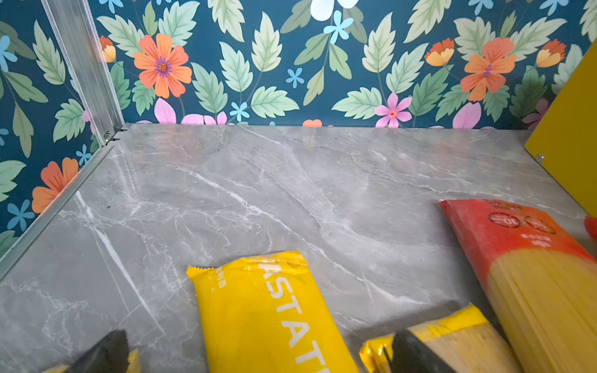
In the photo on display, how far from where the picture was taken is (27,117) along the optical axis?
0.293 metres

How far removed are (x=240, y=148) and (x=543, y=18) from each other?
44.7 cm

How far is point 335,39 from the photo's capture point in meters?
0.407

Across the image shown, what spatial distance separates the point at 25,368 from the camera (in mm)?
148

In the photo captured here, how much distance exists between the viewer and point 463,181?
1.156ft

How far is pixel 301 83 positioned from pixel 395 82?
14.6 cm

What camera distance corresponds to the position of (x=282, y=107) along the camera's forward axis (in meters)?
0.454

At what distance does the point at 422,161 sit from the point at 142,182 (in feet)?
1.159

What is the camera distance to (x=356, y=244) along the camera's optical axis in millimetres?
258

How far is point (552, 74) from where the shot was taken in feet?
1.538

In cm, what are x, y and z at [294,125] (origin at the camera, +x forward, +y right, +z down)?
(47.3, -1.1, -9.8)

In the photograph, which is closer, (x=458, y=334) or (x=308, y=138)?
(x=458, y=334)

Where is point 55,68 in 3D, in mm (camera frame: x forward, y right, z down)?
(334, -339, -155)

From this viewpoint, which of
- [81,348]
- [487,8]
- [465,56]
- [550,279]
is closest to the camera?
[81,348]

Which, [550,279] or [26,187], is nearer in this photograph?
[550,279]

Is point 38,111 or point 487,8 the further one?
point 487,8

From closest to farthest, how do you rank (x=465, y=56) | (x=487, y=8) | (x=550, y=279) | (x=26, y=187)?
1. (x=550, y=279)
2. (x=26, y=187)
3. (x=487, y=8)
4. (x=465, y=56)

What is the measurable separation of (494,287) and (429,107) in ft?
1.104

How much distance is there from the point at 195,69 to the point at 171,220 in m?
0.254

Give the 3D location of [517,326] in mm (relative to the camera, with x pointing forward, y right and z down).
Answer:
(181, 130, 79)

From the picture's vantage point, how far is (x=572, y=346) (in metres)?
0.166

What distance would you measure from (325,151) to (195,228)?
0.204 metres

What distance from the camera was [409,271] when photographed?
24.4cm
